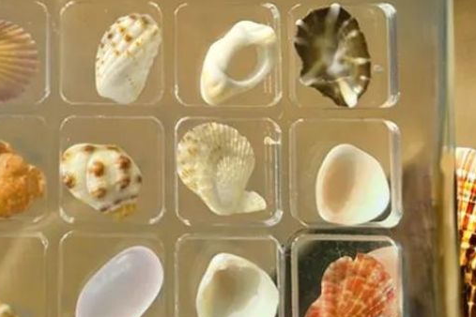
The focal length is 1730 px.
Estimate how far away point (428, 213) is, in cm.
21.5
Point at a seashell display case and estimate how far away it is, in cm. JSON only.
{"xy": [51, 2], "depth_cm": 22.2}
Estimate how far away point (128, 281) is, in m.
0.22
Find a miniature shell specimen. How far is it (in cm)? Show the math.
Location: (333, 53)
Edges: (318, 9), (351, 106)
Size in pixels = sqrt((351 - 318)^2 + (106 - 9)^2) = 102 px
Physical size ≈ 1.3 cm
Distance from the camera = focal length * physical size / size in pixels = 1730 * 1.3 / 102 = 22.0 cm
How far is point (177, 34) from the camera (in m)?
0.22
